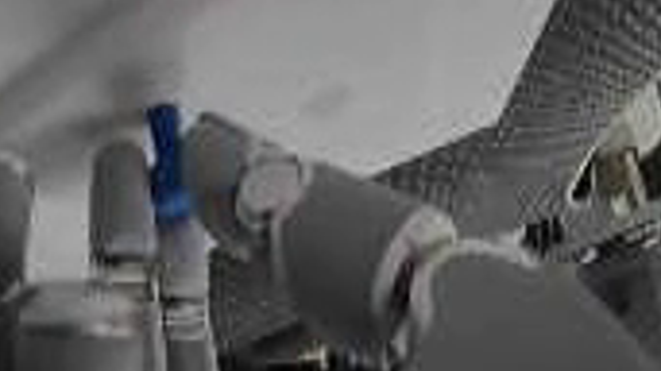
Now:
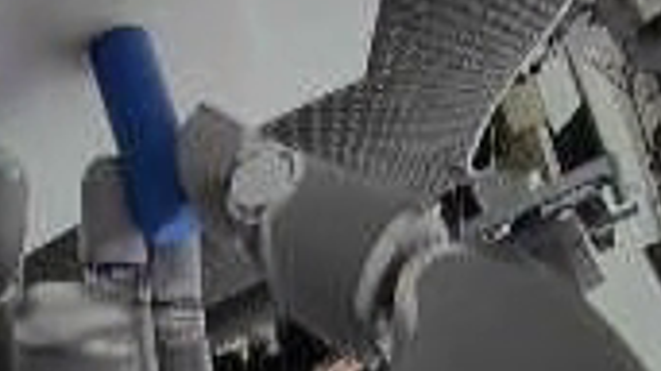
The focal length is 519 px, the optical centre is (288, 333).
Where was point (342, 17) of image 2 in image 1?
[488, 79]
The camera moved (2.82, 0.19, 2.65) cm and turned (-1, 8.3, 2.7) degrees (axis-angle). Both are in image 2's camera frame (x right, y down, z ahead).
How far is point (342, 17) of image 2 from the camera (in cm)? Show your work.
Match in image 1: (488, 79)
Lens distortion: too large to triangulate
Depth by eye ≈ 16.6 cm
